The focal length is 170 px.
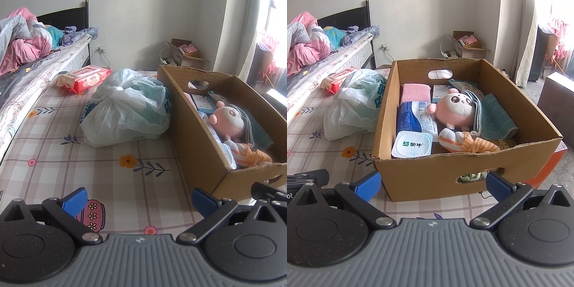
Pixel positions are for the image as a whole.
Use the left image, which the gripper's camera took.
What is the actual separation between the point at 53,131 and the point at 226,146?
0.394 meters

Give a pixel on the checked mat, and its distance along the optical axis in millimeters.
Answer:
(93, 159), 321 millimeters

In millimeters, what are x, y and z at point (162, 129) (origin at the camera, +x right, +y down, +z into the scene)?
(38, -26, 326)

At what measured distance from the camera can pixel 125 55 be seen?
184.2 centimetres

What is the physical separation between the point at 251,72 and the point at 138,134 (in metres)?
2.002

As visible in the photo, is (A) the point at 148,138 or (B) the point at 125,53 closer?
(A) the point at 148,138

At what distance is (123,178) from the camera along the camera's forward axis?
0.963 feet

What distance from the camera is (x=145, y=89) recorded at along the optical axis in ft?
1.122

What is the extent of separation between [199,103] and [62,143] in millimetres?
393

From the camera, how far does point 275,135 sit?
0.336 meters

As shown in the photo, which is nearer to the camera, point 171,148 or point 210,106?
point 171,148

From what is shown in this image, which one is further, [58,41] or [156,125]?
[58,41]

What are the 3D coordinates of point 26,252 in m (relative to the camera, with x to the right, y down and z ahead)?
(-0.044, 0.040, 0.040)

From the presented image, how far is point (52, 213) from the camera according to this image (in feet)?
0.237

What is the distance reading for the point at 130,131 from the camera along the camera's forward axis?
0.321 meters

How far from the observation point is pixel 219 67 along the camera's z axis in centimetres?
150.0

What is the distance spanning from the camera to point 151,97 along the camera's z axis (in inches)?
12.95

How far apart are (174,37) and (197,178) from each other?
2050mm
